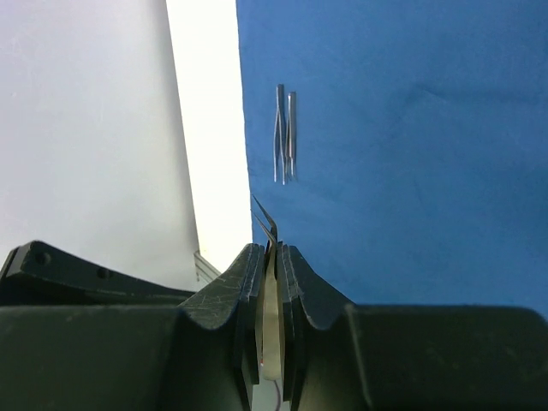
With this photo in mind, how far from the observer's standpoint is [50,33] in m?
0.572

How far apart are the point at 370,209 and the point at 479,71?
168 millimetres

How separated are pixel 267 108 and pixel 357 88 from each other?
0.155m

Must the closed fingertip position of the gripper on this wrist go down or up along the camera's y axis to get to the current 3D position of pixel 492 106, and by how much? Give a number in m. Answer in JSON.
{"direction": "up", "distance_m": 0.094}

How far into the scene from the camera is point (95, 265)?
7.81 inches

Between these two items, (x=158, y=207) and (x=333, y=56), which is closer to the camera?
(x=333, y=56)

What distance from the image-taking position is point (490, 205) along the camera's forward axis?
275 millimetres

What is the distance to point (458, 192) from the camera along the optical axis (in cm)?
29.4

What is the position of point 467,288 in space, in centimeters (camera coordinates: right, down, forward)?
(18.1, 7.8, 30.8)

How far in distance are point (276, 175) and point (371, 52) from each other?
217 millimetres

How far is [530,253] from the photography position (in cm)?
26.1

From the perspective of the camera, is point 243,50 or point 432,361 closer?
point 432,361

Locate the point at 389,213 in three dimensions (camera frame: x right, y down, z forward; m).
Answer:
(0.124, 0.010, 0.357)

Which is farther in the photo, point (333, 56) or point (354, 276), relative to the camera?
point (354, 276)

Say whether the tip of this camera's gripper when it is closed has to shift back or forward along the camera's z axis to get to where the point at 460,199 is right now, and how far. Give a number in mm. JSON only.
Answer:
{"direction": "forward", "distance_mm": 145}

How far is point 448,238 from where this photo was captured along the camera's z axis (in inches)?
12.28

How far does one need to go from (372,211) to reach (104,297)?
0.280 m

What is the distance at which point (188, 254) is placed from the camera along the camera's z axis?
2.907 feet

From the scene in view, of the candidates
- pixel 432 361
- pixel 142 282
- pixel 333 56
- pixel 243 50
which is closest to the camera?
pixel 432 361

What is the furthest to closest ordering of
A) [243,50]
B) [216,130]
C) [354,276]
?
[216,130], [243,50], [354,276]

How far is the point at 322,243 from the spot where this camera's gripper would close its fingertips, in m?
0.314

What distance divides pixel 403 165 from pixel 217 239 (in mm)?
490

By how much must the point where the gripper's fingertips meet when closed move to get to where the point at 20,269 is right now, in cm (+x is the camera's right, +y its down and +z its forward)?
(-12.4, 1.4, 1.9)

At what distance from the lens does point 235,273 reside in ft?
0.335

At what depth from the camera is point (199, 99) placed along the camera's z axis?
631 mm

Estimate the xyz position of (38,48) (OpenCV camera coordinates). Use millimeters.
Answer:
(-398, -265, 567)

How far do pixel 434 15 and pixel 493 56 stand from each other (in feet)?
0.197
